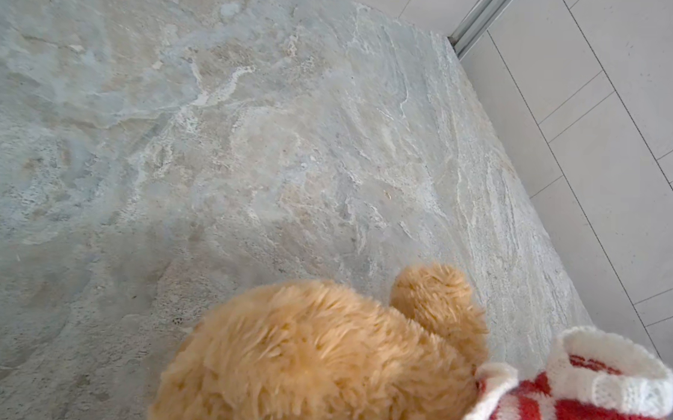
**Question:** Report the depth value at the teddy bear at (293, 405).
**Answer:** That's 4.0 inches.

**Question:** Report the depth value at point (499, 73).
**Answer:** That's 30.6 inches.

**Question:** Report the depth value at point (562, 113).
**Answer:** That's 27.0 inches.

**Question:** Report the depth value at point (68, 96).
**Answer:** That's 13.0 inches.

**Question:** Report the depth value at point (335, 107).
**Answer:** That's 19.4 inches.

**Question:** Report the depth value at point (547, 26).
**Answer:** That's 27.9 inches.

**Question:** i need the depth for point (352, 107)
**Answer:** Around 20.2 inches.

